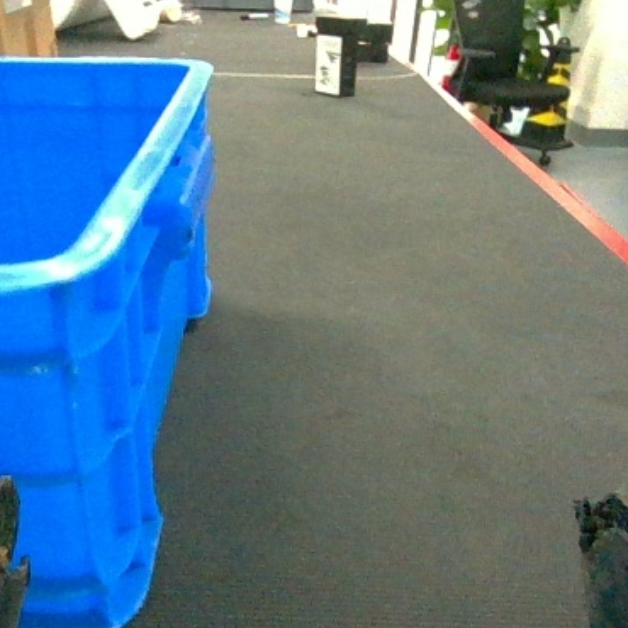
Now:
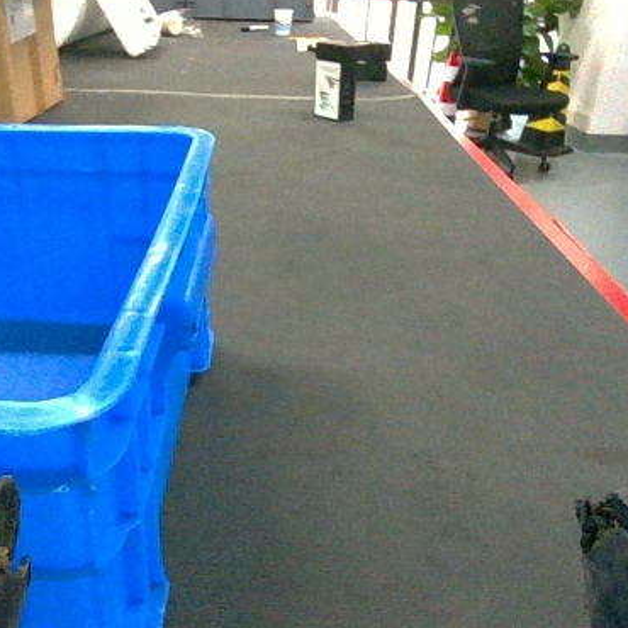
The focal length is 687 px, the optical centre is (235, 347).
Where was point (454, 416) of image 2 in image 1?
[463, 363]
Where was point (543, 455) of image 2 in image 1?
[558, 400]
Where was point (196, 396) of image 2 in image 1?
[192, 341]
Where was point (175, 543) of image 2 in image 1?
[170, 482]
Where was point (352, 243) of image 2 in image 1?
[354, 205]
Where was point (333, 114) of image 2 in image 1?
[334, 90]
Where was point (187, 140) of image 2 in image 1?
[183, 70]
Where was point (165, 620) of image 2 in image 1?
[157, 554]
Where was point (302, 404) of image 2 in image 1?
[304, 351]
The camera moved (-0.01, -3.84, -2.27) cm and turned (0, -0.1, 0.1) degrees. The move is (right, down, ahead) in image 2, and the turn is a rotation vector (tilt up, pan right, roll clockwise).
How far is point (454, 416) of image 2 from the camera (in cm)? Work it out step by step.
Match in image 1: (463, 363)
Lens distortion: small
With the camera's turn undone = (463, 363) rotated by (0, 0.1, -0.1) degrees = (464, 363)
Disparity in y = 363 - 416 = -53 px
Pixels from centre = 363 - 347 = 16 px
Depth = (focal length * move down - pixels from centre * move ahead) / disparity = (687 * (-3.84) - 16 * (-2.27)) / (-53) = (-2638.08 - (-36.32)) / (-53) = -2601.76 / (-53) = 49.1 cm
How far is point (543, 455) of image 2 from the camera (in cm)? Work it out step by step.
Match in image 1: (558, 400)
Lens distortion: small
With the camera's turn undone = (558, 400) rotated by (0, 0.1, -0.1) degrees = (560, 399)
Disparity in y = 399 - 455 = -56 px
Pixels from centre = 399 - 347 = 52 px
Depth = (focal length * move down - pixels from centre * move ahead) / disparity = (687 * (-3.84) - 52 * (-2.27)) / (-56) = (-2638.08 - (-118.04)) / (-56) = -2520.04 / (-56) = 45.0 cm
